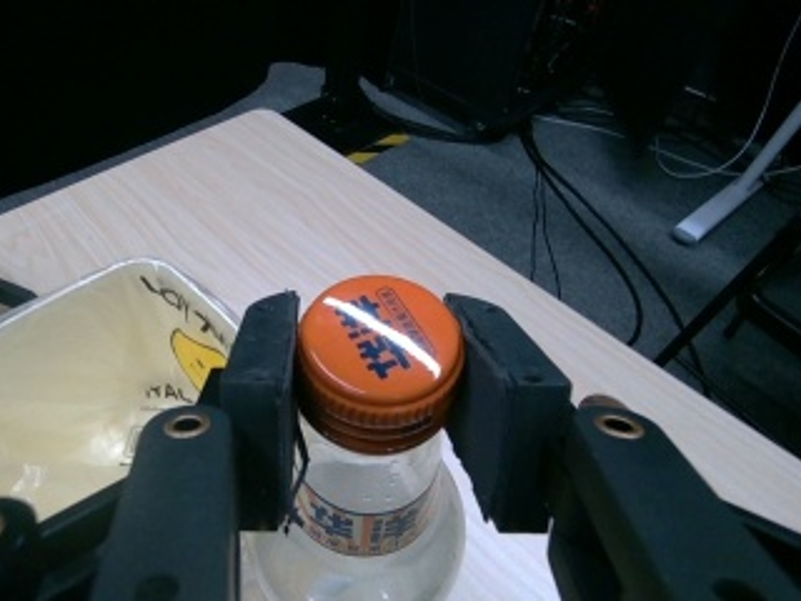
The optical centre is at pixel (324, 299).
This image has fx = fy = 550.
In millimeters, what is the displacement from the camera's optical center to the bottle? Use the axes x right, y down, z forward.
(10, 23, 85)
